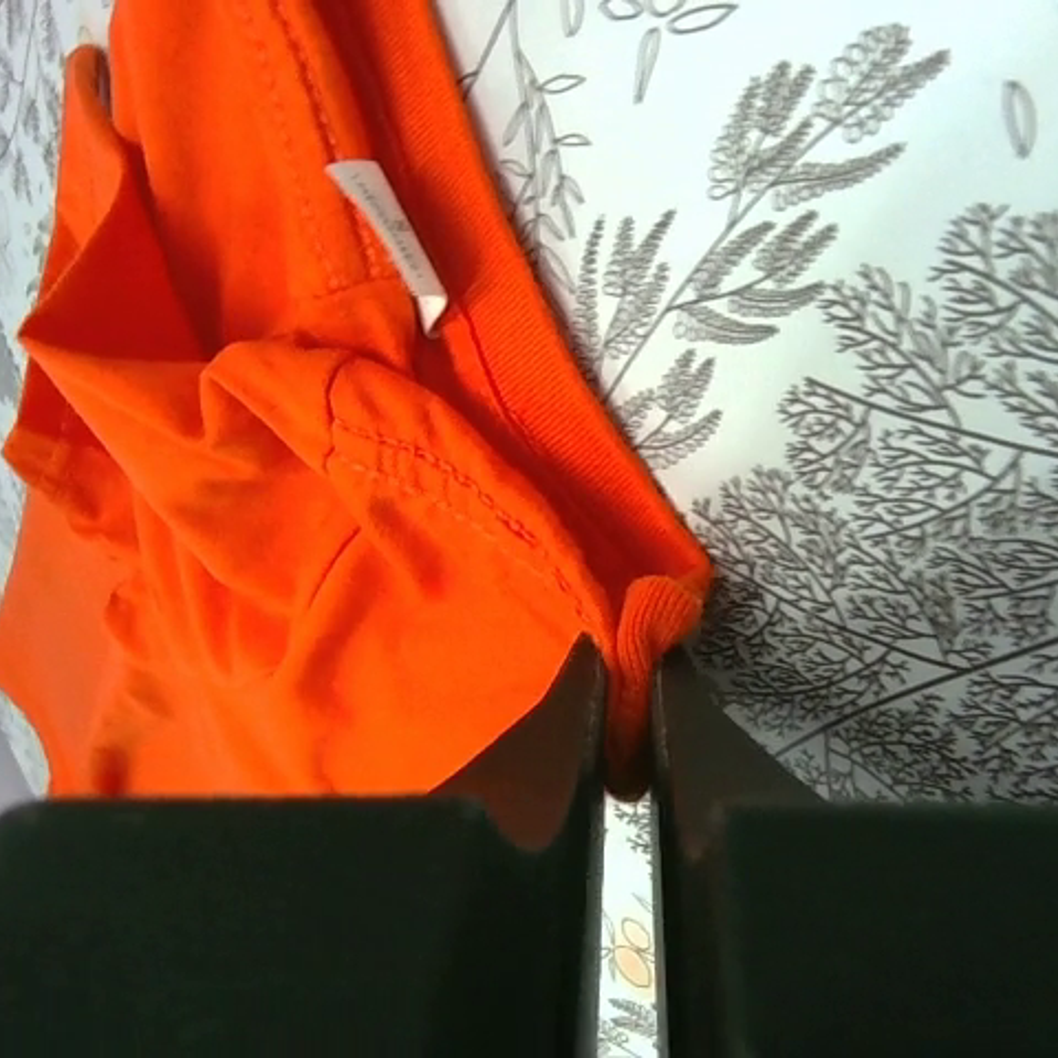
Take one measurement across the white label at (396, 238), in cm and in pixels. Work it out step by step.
Real span: about 2.9 cm
Endpoints: (348, 161), (442, 312)
Apparent span = sqrt((442 - 348)^2 + (312 - 161)^2) = 178 px
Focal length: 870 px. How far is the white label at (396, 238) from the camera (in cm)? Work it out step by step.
Distance = focal length * real span / apparent span = 870 * 2.9 / 178 = 14.2 cm
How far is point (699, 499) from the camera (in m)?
0.137
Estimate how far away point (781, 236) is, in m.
0.114
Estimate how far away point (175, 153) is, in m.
0.189
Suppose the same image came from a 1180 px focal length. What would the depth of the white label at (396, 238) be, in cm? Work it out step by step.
Distance = focal length * real span / apparent span = 1180 * 2.9 / 178 = 19.2 cm
